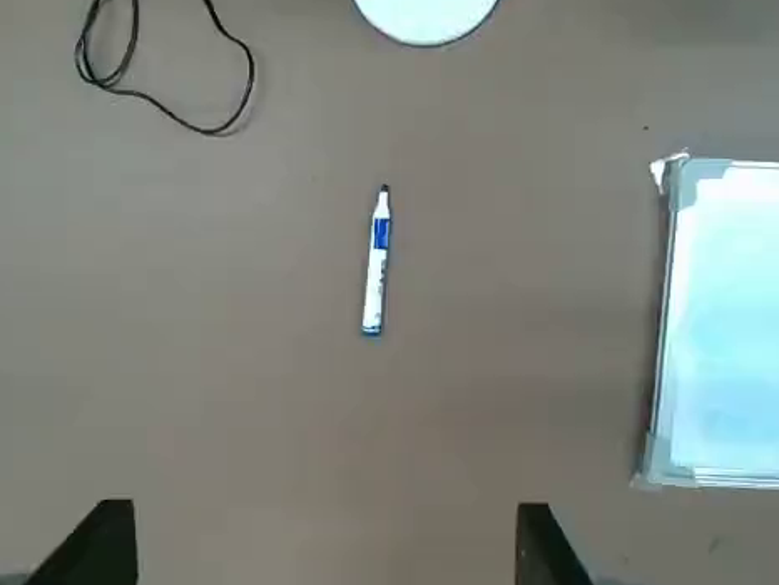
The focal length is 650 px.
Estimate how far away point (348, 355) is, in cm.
60.5
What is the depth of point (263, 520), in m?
0.62
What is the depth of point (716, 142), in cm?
57.1
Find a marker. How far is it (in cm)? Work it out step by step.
Position in the image: (381, 218)
Edge pixels: (371, 335), (383, 185)
Apparent size = sqrt((383 - 371)^2 + (335 - 185)^2) = 150 px
Actual size: about 13.6 cm
Depth = focal length * actual size / apparent size = 650 * 13.6 / 150 = 58.9 cm
